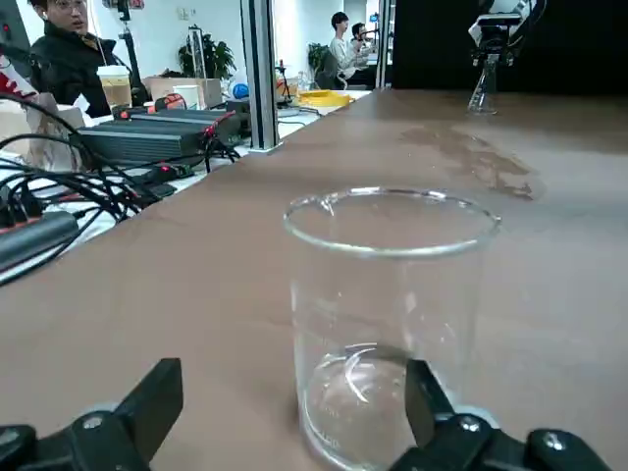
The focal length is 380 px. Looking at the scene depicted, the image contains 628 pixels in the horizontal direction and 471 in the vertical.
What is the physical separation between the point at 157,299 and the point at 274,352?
121mm

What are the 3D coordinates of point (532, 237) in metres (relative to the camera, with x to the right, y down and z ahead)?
(0.232, -0.003, 0.406)

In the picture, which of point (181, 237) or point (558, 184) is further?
point (558, 184)

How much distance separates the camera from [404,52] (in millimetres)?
1636

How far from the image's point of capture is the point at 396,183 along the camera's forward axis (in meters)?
0.569

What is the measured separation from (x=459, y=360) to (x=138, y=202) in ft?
1.433

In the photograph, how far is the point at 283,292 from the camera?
32.5 centimetres

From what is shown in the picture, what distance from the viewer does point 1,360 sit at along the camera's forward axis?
0.258 meters

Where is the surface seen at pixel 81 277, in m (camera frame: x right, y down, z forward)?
(-0.216, 0.034, 0.350)

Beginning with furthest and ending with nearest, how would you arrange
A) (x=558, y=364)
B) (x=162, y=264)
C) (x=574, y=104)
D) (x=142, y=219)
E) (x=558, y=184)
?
(x=574, y=104), (x=558, y=184), (x=142, y=219), (x=162, y=264), (x=558, y=364)

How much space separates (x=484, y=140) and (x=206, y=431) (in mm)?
791

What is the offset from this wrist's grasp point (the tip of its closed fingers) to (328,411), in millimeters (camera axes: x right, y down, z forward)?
(15, 36, 36)

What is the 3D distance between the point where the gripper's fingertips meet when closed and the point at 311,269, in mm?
56

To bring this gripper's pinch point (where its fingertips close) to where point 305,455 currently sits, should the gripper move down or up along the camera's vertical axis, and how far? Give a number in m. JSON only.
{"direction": "down", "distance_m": 0.060}

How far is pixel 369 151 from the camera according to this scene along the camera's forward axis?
0.736 meters

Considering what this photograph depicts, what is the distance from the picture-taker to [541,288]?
1.058 feet

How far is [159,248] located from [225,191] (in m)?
0.174

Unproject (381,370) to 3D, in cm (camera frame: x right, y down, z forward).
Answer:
(3.3, 6.4, 18.9)

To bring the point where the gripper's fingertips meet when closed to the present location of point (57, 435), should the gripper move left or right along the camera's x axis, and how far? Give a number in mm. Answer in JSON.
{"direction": "left", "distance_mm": 59}

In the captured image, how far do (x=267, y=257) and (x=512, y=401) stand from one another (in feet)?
0.786

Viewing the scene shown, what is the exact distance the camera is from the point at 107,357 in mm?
259

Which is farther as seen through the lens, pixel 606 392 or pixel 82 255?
pixel 82 255

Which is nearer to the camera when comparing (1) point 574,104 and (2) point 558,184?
(2) point 558,184

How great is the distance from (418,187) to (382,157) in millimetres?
169

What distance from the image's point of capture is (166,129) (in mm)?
700

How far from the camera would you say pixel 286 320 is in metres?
0.293

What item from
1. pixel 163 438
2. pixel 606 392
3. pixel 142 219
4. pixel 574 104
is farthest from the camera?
pixel 574 104
